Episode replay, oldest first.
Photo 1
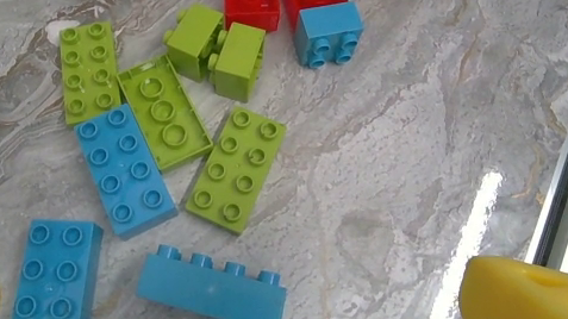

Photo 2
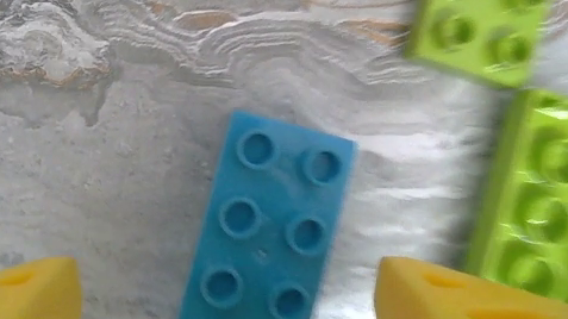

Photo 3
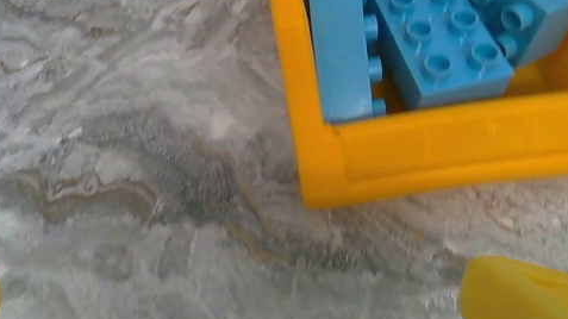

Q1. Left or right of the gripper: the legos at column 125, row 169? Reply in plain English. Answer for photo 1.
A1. For the legos at column 125, row 169, it's left.

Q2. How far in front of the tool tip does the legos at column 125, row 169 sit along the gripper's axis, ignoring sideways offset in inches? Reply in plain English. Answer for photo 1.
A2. About 5.2 inches.

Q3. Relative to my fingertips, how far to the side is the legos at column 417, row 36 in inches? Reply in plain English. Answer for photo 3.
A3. Close to 2.7 inches to the right.

